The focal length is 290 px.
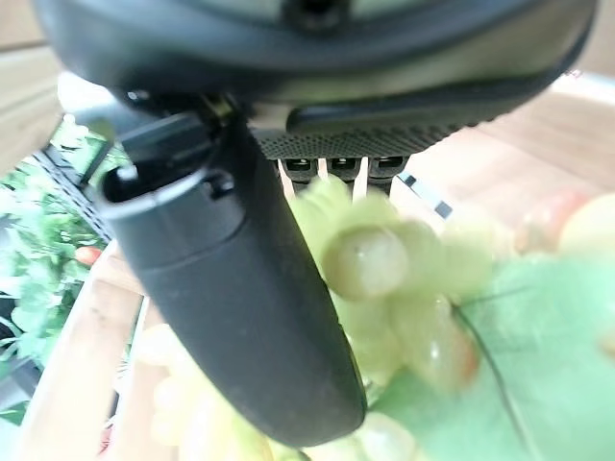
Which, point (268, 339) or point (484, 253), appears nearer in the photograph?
point (268, 339)

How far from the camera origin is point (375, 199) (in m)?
0.120

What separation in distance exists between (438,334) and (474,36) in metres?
0.090

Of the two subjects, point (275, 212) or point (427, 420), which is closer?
point (275, 212)

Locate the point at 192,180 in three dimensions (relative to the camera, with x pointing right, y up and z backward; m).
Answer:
(-0.022, 0.011, -0.056)

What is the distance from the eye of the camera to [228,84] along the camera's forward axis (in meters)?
0.052

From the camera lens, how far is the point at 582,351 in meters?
0.110

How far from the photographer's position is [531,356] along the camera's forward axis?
11.2 centimetres

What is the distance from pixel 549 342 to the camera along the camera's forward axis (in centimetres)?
11.2

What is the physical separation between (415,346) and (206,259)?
83 mm

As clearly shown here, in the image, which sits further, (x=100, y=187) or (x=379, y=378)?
(x=379, y=378)

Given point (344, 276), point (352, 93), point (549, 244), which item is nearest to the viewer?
point (352, 93)

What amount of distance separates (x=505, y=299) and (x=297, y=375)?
0.088m

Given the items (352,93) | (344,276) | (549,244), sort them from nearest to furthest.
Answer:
(352,93), (344,276), (549,244)

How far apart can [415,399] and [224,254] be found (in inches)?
3.87

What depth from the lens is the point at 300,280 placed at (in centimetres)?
7.5

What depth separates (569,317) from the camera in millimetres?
116

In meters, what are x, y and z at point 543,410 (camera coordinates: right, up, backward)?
(0.093, -0.068, -0.113)

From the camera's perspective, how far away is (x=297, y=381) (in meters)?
0.083

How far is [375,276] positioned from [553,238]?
134 millimetres

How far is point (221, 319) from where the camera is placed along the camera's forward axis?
0.229ft

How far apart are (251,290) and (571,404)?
0.133 meters

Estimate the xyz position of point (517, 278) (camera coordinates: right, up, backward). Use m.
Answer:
(0.086, -0.016, -0.118)
